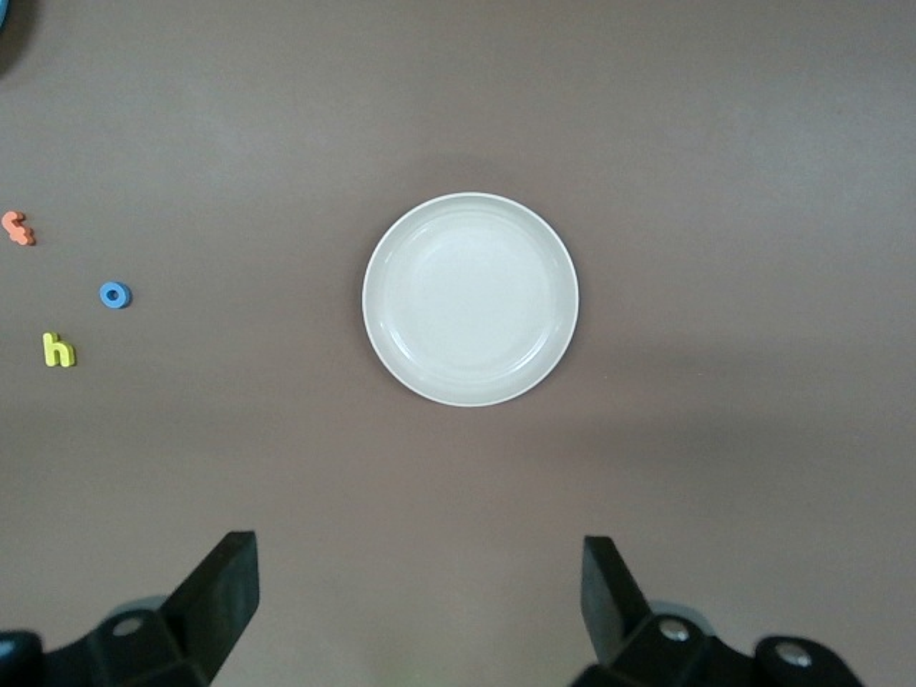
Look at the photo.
How far away along the pointing direction is the empty beige plate at pixel [470, 298] from the gripper fingertips? Give it in inches. Use a full sentence.
Moving straight along its axis, the tool tip reaches the level of the empty beige plate at pixel [470, 298] after 14.7 inches.
left or right of the gripper, the empty beige plate at pixel [470, 298]? Use a full sentence.
To reach the empty beige plate at pixel [470, 298], the hand has to go right.
Which one, up or down in the camera frame, makes the tool point straight at the empty beige plate at pixel [470, 298]? Use a full sentence.
From the wrist cam's viewpoint, getting the tool on the empty beige plate at pixel [470, 298] means going up.
